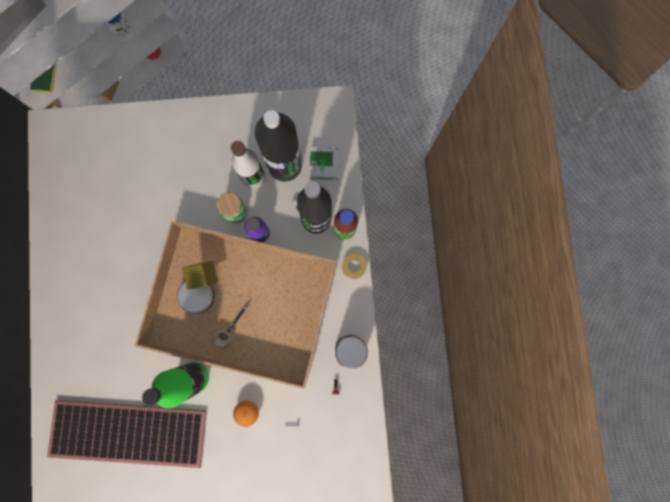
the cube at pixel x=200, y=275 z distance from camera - 1.2m
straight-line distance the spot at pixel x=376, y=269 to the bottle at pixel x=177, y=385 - 1.1m
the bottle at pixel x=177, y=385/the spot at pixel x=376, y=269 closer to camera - The bottle at pixel x=177, y=385
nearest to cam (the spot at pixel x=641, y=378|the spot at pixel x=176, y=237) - The spot at pixel x=176, y=237
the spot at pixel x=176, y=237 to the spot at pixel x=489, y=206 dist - 0.8m
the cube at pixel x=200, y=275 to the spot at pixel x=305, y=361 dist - 0.3m
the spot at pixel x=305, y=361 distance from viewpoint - 1.2m
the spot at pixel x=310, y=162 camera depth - 1.3m
